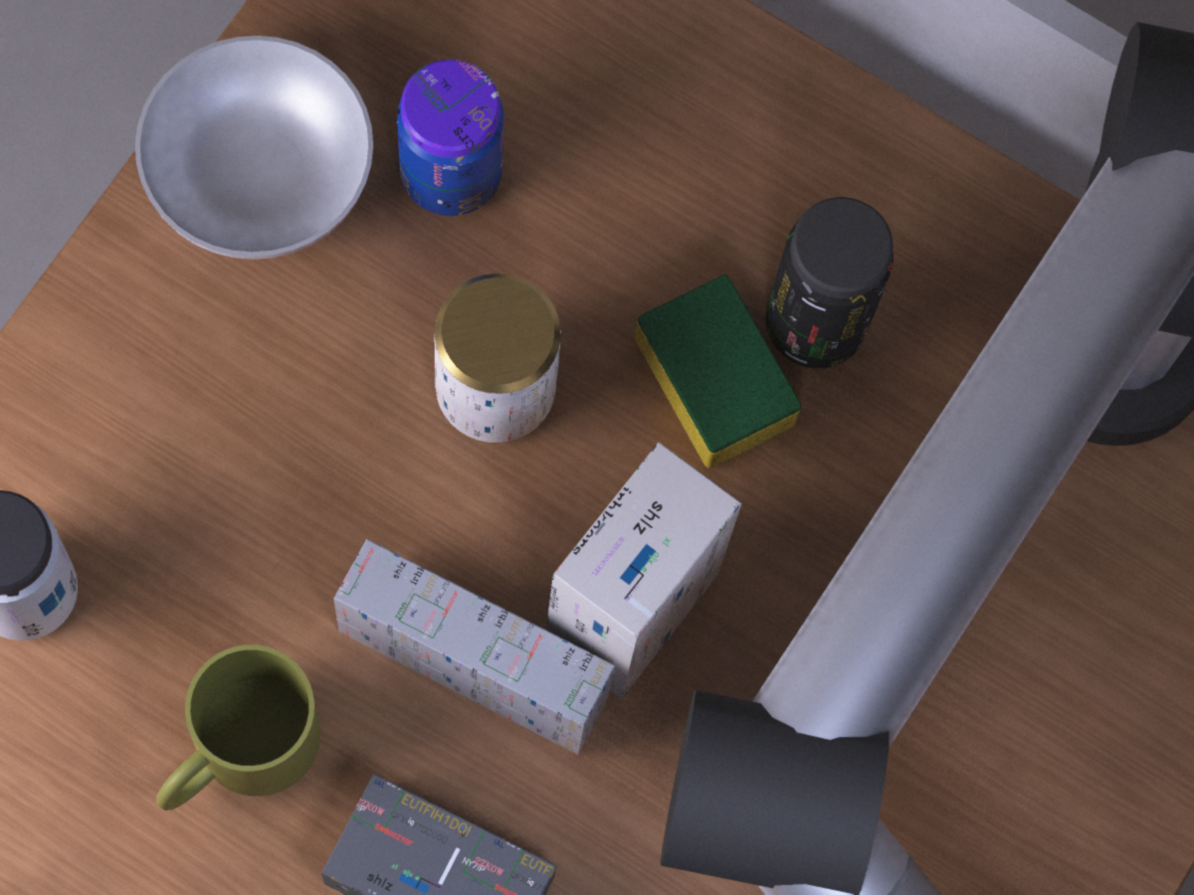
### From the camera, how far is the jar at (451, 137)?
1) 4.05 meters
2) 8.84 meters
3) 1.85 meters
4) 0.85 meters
3

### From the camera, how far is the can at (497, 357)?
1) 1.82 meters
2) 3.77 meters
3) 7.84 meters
1

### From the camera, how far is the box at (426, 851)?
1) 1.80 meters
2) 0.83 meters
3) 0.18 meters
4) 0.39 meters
1

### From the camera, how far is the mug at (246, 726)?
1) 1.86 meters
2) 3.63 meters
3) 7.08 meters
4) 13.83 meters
1

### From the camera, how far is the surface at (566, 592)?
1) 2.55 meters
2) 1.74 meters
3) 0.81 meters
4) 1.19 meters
2

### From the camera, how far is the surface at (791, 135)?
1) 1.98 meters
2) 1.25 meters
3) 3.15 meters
1

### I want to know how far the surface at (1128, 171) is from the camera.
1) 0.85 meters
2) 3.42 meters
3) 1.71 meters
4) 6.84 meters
3

